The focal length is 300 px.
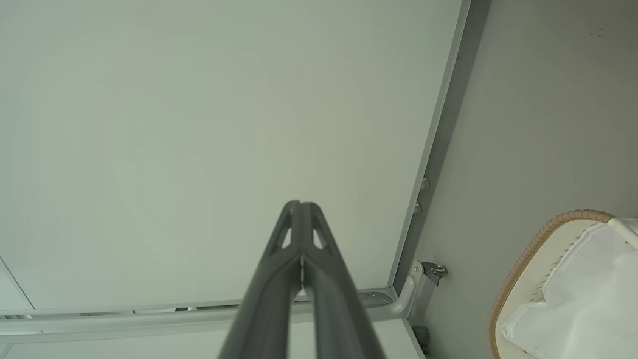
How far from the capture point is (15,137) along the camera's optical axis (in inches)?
22.62

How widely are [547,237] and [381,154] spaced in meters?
0.43

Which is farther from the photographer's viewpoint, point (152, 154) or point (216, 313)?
point (216, 313)

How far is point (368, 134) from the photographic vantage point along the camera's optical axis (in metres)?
0.74

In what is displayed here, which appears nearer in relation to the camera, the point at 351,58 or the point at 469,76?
the point at 351,58

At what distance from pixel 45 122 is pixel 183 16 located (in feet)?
1.23

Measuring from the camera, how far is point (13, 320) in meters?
0.74

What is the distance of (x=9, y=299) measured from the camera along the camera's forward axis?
74.9 cm

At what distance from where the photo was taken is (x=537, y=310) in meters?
0.45

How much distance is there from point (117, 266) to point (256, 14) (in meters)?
0.76

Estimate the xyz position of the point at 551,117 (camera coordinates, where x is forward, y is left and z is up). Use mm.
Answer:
(538, -396, 105)

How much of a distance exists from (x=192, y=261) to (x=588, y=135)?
0.90m

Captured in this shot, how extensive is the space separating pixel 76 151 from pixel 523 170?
932mm

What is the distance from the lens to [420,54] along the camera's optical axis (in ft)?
2.20

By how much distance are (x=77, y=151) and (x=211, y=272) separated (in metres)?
0.47

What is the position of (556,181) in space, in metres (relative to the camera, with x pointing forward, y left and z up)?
(0.531, -0.400, -0.004)

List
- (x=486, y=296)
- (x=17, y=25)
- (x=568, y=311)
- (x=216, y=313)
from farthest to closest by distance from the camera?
(x=216, y=313), (x=486, y=296), (x=17, y=25), (x=568, y=311)

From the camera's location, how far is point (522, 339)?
457 mm

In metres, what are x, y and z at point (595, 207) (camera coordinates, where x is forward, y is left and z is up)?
(0.470, -0.413, -0.042)

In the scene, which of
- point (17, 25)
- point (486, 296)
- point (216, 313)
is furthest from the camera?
point (216, 313)

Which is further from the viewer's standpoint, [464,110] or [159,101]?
[464,110]

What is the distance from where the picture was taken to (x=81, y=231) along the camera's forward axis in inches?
28.24

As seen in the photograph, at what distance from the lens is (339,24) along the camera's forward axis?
612mm
